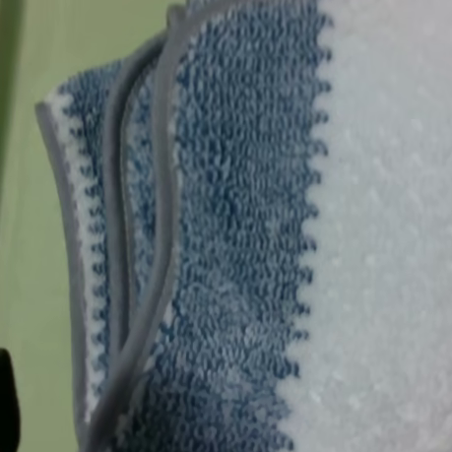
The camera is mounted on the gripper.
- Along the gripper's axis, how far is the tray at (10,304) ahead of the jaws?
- about 111 millimeters
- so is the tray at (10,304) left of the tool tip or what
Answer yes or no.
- yes
